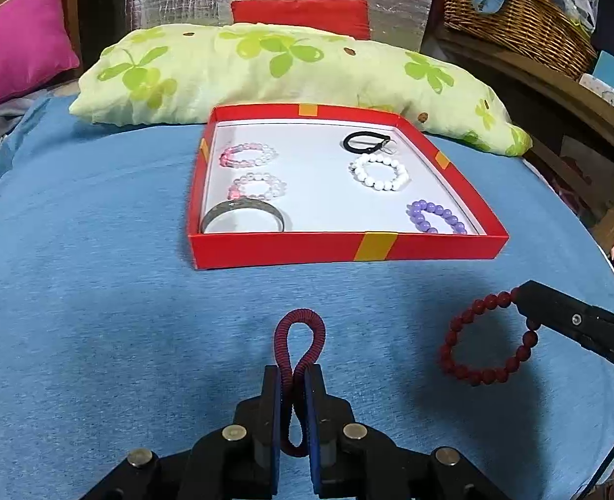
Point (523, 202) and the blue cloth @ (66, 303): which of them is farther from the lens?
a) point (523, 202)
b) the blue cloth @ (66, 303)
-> a) point (523, 202)
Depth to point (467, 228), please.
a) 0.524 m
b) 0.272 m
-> b) 0.272 m
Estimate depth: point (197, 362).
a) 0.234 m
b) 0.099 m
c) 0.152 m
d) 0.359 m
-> c) 0.152 m
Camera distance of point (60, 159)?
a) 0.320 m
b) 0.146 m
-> a) 0.320 m
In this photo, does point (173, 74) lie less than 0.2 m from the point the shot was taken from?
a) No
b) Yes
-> a) No
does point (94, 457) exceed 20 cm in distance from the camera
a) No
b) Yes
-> a) No
